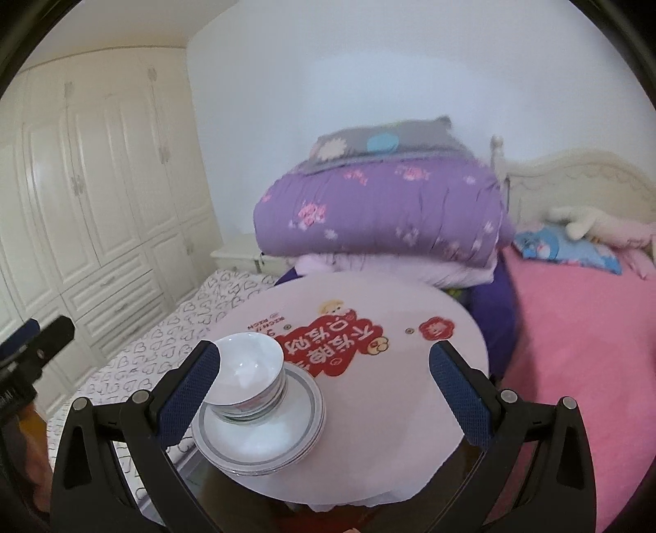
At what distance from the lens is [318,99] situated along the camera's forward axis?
118.5 cm

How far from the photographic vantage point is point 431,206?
0.675 metres

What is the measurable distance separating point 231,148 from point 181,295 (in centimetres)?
117.0

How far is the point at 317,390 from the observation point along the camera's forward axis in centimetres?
31.0

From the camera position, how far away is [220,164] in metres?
1.713

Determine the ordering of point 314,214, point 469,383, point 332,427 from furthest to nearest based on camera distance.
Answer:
point 314,214 > point 332,427 > point 469,383

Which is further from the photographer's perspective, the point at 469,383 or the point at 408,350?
the point at 408,350

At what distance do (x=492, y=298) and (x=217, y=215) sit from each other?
200.7 cm

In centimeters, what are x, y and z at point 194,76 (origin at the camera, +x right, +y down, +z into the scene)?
(-106.0, -159.3, 143.5)

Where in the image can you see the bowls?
(246, 375)

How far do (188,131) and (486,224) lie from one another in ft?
6.927

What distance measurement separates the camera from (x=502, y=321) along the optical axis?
586 mm

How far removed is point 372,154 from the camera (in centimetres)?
88.7

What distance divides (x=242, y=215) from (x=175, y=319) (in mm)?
929

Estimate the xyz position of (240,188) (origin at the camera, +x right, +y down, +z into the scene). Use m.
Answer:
(-0.601, -0.590, 1.723)

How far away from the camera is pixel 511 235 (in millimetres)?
605

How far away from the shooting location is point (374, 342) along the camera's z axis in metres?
0.425

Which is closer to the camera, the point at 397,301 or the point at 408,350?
the point at 408,350
